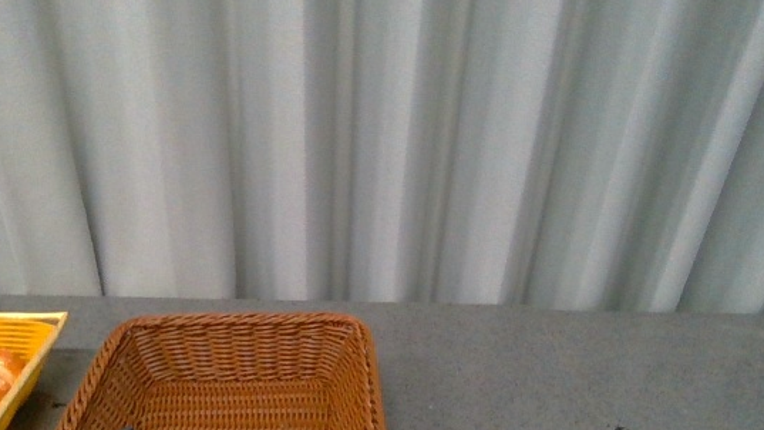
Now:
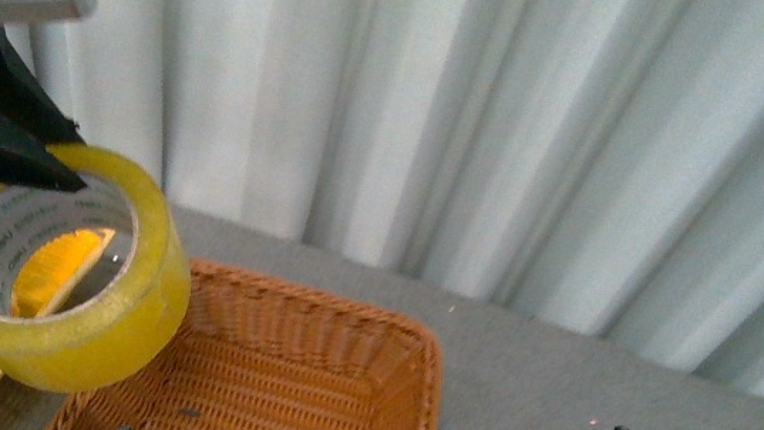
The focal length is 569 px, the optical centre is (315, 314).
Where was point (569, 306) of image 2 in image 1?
[479, 285]
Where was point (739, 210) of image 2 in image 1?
[574, 164]
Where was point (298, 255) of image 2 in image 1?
[235, 308]
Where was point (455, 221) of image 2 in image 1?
[360, 241]
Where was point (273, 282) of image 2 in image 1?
[213, 316]
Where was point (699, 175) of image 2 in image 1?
[529, 143]
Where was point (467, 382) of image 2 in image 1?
[407, 362]
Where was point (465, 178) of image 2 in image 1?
[355, 203]
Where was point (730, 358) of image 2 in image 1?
[624, 288]
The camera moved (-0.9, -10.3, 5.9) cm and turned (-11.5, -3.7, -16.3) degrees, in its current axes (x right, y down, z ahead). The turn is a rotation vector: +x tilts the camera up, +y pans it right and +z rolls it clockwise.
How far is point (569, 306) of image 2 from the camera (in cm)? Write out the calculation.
Same point in image 1: (479, 285)
Lens distortion: small
Corrected for the turn = (479, 285) rotated by (11.5, 3.7, 16.3) degrees = (542, 223)
Shift in y = 223 - 306 = -83 px
Pixels from centre = 223 - 314 = -91 px
Depth = (focal length * move down - pixels from centre * move ahead) / shift = (569 * (-10.3) - (-91) * 5.9) / (-83) = (-5860.7 - (-536.9)) / (-83) = -5323.8 / (-83) = 64.1 cm
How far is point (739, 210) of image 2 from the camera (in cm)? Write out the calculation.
Same point in image 1: (574, 164)
Lens distortion: small
Corrected for the turn = (574, 164) rotated by (11.5, 3.7, 16.3) degrees = (691, 123)
Shift in y = 123 - 210 = -87 px
Pixels from centre = 123 - 314 = -191 px
Depth = (focal length * move down - pixels from centre * move ahead) / shift = (569 * (-10.3) - (-191) * 5.9) / (-87) = (-5860.7 - (-1126.9)) / (-87) = -4733.8 / (-87) = 54.4 cm
